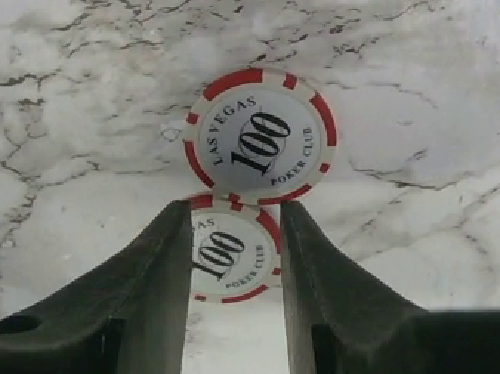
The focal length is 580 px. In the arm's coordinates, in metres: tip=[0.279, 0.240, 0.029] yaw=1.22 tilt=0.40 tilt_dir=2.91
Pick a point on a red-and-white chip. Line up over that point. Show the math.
Red-and-white chip: at (261, 138)
Where the gripper would land: (240, 183)
Offset right in the picture ≈ 0.006 m
Offset up in the picture ≈ 0.014 m
Picture right, in the arm's axes = (cos(yaw), sin(yaw)) = (cos(1.22), sin(1.22)) = (0.344, 0.939)
Picture up, in the arm's axes = (-sin(yaw), cos(yaw)) = (-0.939, 0.344)
Move = offset right × picture right + offset up × picture up = 0.006 × (0.344, 0.939) + 0.014 × (-0.939, 0.344) = (-0.011, 0.010) m
Goal = tip + move = (0.279, 0.240) + (-0.011, 0.010) = (0.268, 0.250) m
Length of the move = √((-0.011)² + 0.010²) = 0.015 m
Lined up already (within 0.02 m)? 0.015 < 0.02, so yes
